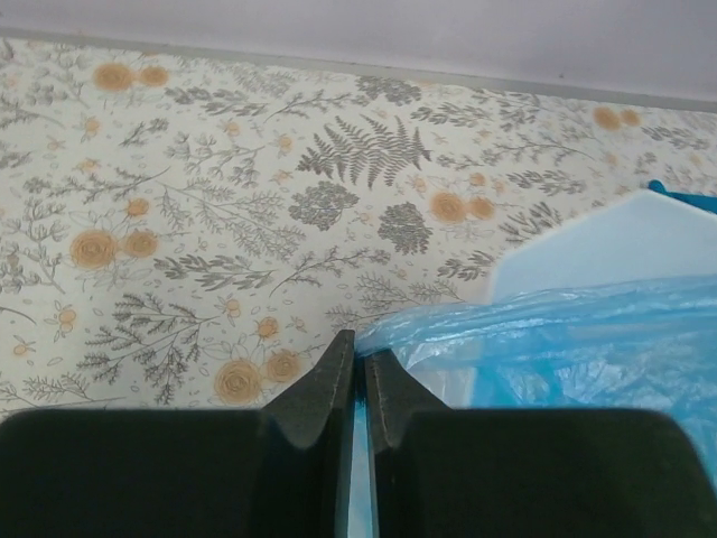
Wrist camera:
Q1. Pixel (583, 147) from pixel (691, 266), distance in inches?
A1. 17.8 in

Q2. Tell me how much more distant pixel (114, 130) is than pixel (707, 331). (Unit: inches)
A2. 12.1 in

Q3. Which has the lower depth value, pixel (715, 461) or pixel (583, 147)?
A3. Pixel (715, 461)

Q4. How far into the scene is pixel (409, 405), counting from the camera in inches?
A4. 3.4 in

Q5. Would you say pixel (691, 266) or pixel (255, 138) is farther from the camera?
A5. Pixel (255, 138)

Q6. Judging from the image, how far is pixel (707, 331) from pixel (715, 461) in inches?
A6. 2.1 in

